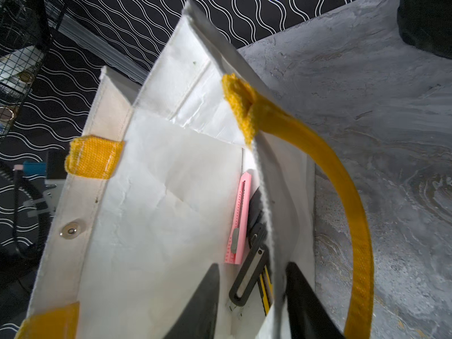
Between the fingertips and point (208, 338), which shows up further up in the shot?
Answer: the fingertips
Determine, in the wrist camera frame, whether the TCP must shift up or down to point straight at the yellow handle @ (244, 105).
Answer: up
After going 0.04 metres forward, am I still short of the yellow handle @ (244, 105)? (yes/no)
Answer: no
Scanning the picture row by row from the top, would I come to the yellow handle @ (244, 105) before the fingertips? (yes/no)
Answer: yes
